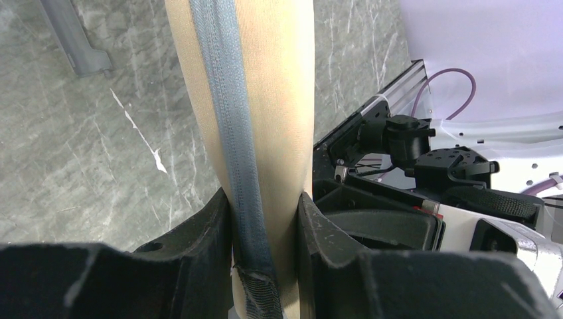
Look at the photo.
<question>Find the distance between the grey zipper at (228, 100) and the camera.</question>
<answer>It's about 95 mm away.</answer>
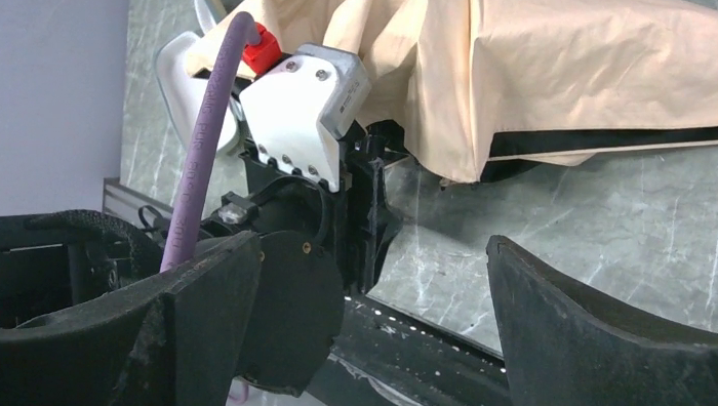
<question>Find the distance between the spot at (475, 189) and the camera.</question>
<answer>It's about 338 mm away.</answer>
